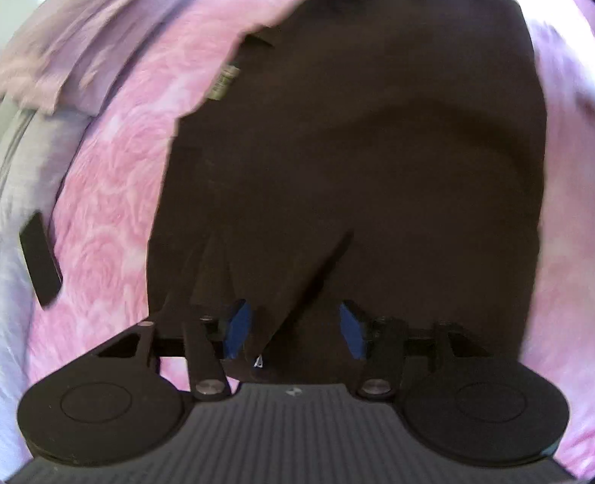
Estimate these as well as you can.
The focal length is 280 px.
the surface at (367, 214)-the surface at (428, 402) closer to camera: the surface at (428, 402)
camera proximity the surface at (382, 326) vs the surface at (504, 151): the surface at (382, 326)
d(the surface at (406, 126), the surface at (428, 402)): 17 centimeters
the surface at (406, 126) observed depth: 17 centimeters
